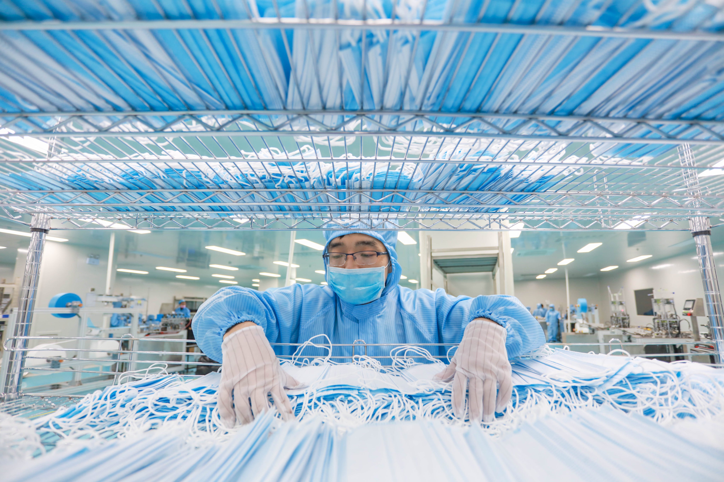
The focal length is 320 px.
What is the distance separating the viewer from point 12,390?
3.45ft

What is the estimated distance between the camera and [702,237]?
1165 mm

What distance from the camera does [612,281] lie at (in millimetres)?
10852

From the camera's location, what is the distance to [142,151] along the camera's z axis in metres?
1.24

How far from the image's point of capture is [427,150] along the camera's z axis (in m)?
0.92

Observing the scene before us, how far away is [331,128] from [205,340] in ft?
2.69

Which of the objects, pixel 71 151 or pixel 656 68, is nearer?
pixel 656 68

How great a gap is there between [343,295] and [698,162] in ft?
4.27

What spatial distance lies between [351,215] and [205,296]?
500 inches

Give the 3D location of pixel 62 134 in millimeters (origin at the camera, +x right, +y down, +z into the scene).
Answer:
(-507, -181, 544)

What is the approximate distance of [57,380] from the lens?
13.3 feet

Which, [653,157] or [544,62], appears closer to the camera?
[544,62]

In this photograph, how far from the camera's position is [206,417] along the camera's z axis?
60 centimetres

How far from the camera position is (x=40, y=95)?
52 cm

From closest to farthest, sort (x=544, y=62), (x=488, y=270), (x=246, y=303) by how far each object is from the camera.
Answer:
1. (x=544, y=62)
2. (x=246, y=303)
3. (x=488, y=270)

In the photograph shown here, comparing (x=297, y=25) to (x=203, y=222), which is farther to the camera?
(x=203, y=222)

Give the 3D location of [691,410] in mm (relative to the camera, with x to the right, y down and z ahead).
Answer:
(607, 313, 591)

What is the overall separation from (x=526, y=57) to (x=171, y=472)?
2.33 ft

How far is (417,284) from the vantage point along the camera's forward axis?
514 cm

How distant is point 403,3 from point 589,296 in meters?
14.3

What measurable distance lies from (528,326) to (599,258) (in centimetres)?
941

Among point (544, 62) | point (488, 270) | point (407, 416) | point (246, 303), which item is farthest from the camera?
point (488, 270)

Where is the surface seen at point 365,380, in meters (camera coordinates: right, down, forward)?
(0.01, 0.32, 0.72)
